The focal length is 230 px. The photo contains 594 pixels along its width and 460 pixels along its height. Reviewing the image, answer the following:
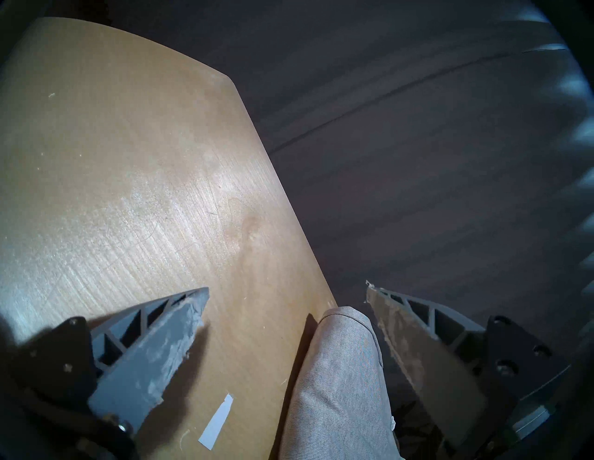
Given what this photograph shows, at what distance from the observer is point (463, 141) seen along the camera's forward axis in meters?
0.769

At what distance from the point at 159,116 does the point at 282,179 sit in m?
0.794

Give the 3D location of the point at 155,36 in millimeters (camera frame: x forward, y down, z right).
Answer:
(904, -959, -680)

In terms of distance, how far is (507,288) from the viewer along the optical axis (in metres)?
0.871

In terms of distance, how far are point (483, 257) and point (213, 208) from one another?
1.115 metres

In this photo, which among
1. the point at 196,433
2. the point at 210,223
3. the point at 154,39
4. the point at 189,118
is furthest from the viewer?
the point at 154,39

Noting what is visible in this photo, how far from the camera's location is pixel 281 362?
0.247 metres

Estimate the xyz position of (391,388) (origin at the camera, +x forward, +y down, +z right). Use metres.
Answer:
(1.173, 0.924, 0.572)

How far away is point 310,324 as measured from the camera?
0.349m

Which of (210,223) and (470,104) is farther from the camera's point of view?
(470,104)

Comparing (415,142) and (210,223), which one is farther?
(415,142)

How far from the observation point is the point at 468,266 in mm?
894

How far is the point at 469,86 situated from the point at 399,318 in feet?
3.440

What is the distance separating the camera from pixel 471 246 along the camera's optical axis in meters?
0.868

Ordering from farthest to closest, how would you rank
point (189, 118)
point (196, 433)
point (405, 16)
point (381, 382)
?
point (405, 16) > point (381, 382) > point (189, 118) > point (196, 433)

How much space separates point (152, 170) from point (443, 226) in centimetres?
101.8

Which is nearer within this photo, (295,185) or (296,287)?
(296,287)

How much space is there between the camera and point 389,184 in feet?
2.909

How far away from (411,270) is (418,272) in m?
0.031

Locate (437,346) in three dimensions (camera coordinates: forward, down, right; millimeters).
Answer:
(61, 35, 43)

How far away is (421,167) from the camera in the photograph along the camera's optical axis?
0.836 metres

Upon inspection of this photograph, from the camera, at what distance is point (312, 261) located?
1.500 ft

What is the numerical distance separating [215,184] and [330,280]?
3.009 feet
